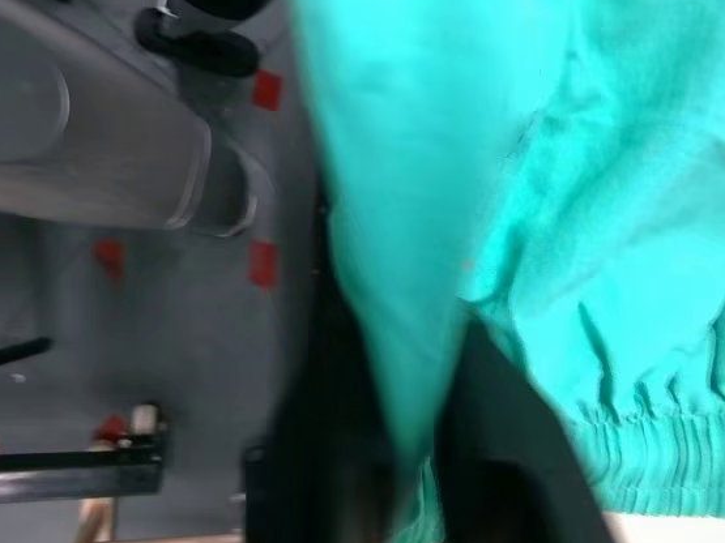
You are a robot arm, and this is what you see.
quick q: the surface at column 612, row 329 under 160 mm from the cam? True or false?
True
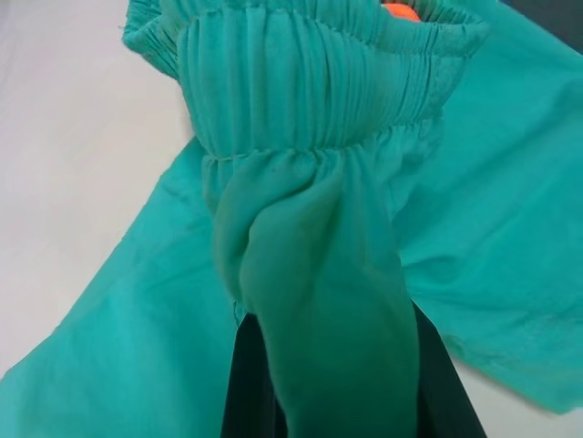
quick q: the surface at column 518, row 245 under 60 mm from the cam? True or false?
False
